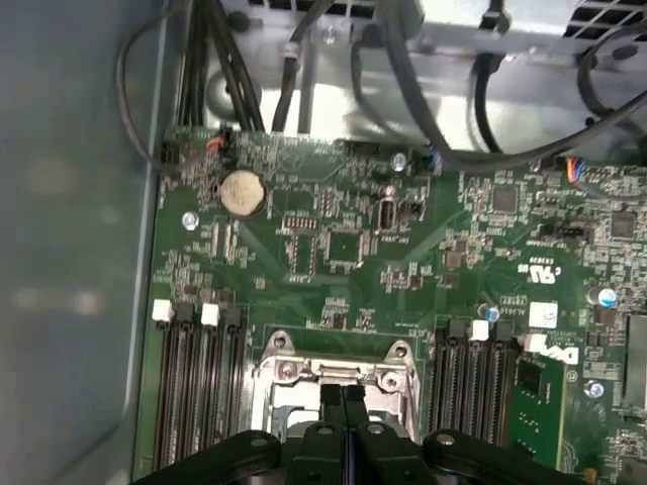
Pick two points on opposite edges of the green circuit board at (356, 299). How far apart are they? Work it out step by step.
Real span ≈ 22.4 cm
Edges: (151, 278), (626, 327)
Span in pixels = √((626 - 151)² + (327 - 278)²) = 478 px
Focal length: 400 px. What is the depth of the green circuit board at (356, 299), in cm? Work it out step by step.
Depth = focal length · real span / span in pixels = 400 · 22.4 / 478 = 18.7 cm
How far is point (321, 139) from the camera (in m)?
0.189
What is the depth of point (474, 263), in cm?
18.7
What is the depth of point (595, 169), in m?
0.190
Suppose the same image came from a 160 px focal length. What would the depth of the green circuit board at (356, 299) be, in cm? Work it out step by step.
Depth = focal length · real span / span in pixels = 160 · 22.4 / 478 = 7.5 cm
